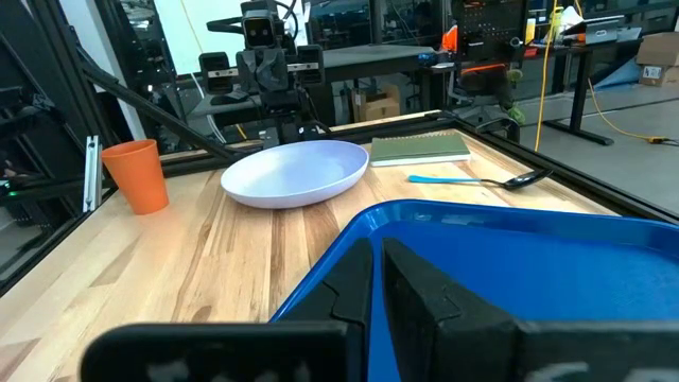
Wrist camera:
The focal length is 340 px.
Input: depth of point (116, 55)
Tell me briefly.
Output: Looks like 2.99 metres.
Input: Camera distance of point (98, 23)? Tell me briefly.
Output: About 2.85 metres.
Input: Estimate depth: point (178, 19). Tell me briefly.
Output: Roughly 2.71 metres from the viewpoint.
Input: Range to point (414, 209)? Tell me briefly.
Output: 0.44 metres or so.
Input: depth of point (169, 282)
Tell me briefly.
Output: Looks like 0.39 metres.
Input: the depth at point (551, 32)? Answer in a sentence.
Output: It's 2.54 metres away.
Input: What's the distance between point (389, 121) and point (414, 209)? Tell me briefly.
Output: Somewhere around 0.47 metres.
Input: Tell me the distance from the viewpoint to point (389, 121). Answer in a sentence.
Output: The camera is 0.86 metres from point (389, 121).
